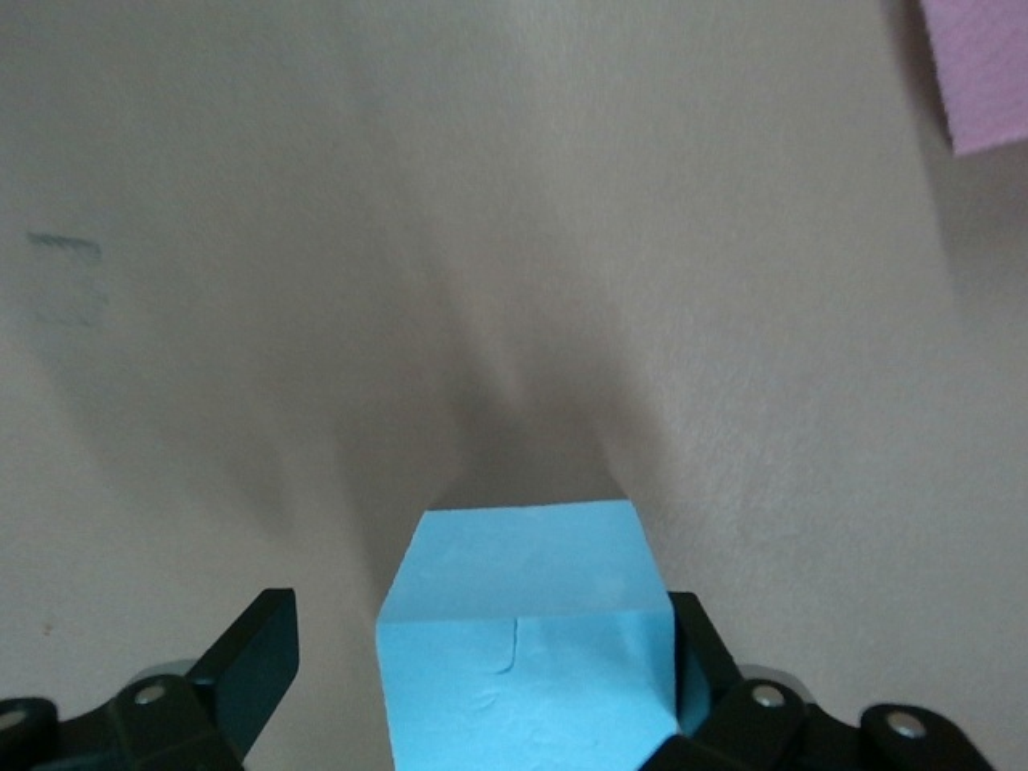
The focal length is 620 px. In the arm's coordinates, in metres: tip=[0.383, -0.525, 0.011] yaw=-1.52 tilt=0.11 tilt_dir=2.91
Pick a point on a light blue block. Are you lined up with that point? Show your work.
Light blue block: pixel (526, 619)
Going straight down, the gripper lands at: (480, 627)
Gap right in the picture: about 0.013 m
Gap up in the picture: about 0.024 m
Picture right, in the arm's axes = (cos(yaw), sin(yaw)) = (cos(-1.52), sin(-1.52)) = (0.051, -0.999)
Picture up, in the arm's axes = (-sin(yaw), cos(yaw)) = (0.999, 0.051)
Move = gap right * picture right + gap up * picture up = 0.013 * (0.051, -0.999) + 0.024 * (0.999, 0.051) = (0.025, -0.012) m
Goal = tip + move = (0.383, -0.525) + (0.025, -0.012) = (0.408, -0.537) m
Distance to move = sqrt(0.025^2 + (-0.012)^2) = 0.028 m
Lined up (within 0.02 m)? 0.028 >= 0.02, so no
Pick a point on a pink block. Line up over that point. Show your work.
Pink block: pixel (980, 36)
Going straight down, the gripper lands at: (480, 627)
Gap right in the picture: about 0.124 m
Gap up in the picture: about 0.146 m
Picture right, in the arm's axes = (cos(yaw), sin(yaw)) = (cos(-1.52), sin(-1.52)) = (0.051, -0.999)
Picture up, in the arm's axes = (-sin(yaw), cos(yaw)) = (0.999, 0.051)
Move = gap right * picture right + gap up * picture up = 0.124 * (0.051, -0.999) + 0.146 * (0.999, 0.051) = (0.152, -0.116) m
Goal = tip + move = (0.383, -0.525) + (0.152, -0.116) = (0.535, -0.641) m
Distance to move = sqrt(0.152^2 + (-0.116)^2) = 0.191 m
Lined up already (within 0.02 m)? 0.191 >= 0.02, so no
